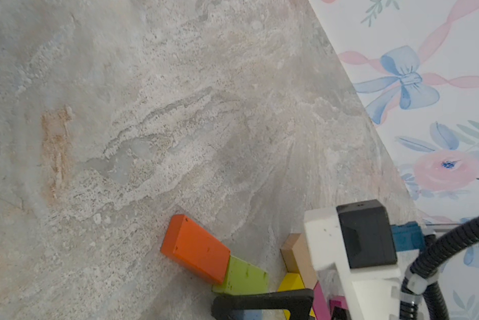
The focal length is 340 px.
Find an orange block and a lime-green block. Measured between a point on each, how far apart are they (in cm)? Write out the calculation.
Orange block: pixel (193, 247), depth ≈ 25.3 cm
Lime-green block: pixel (247, 279), depth ≈ 29.3 cm
Offset across the image ≈ 5.8 cm
Depth offset = 29.3 - 25.3 = 4.0 cm
Straight-line distance = √(offset across the image² + depth offset²) = √(5.8² + 4.0²) = 7.0 cm
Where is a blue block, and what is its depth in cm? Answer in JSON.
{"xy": [247, 317], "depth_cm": 29.1}
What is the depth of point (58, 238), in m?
0.199
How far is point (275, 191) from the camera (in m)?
0.366
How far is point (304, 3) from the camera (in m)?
0.476
